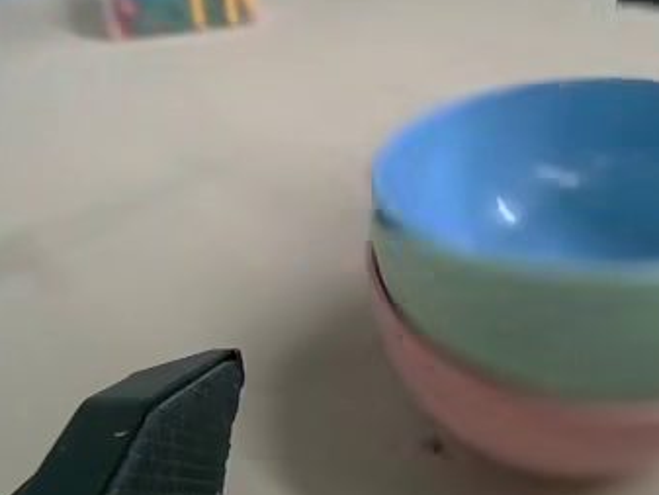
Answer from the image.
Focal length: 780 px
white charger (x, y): can't see any white charger
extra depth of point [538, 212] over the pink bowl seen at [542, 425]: 80mm
